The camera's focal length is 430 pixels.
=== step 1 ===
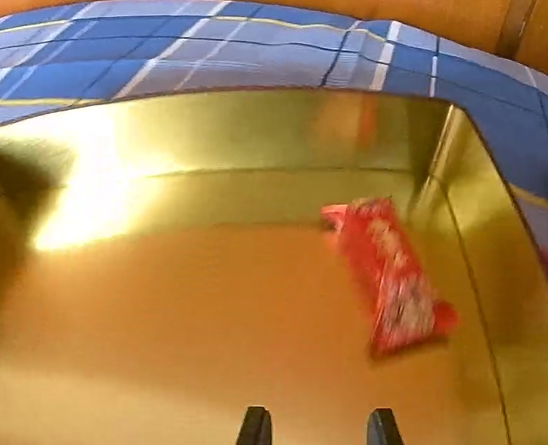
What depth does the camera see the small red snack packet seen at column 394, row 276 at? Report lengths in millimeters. 170
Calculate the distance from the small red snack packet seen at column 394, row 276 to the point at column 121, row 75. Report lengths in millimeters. 268
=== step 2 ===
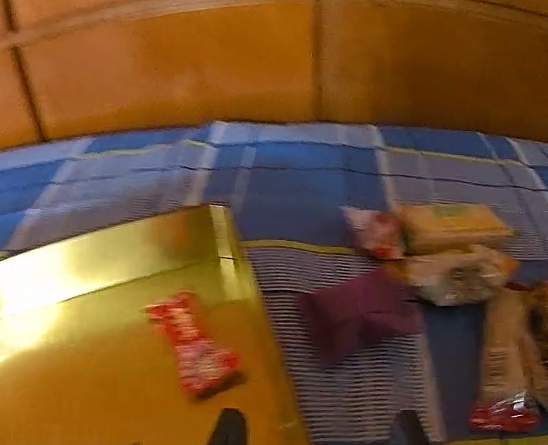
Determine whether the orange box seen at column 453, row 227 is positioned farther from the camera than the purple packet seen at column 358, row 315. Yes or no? Yes
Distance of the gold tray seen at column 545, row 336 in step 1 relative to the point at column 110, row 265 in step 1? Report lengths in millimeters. 190
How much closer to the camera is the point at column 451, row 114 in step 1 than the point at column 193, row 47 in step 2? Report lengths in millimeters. 278
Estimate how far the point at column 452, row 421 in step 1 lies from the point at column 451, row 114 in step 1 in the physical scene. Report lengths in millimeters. 143
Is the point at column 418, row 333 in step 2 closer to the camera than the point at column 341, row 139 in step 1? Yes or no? No
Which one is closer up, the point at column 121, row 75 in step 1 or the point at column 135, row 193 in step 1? point at column 135, row 193 in step 1
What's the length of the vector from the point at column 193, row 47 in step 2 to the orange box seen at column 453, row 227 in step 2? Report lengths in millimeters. 351
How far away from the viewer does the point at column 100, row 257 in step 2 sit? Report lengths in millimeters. 288
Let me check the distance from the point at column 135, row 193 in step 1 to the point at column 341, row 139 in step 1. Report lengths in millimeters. 113
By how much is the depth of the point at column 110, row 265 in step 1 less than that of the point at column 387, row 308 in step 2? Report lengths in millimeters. 43
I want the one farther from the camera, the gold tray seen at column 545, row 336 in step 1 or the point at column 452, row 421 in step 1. point at column 452, row 421 in step 1
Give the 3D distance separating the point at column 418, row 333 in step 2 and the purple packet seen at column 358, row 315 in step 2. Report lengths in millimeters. 54
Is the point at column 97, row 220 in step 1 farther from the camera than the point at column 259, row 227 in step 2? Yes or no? No
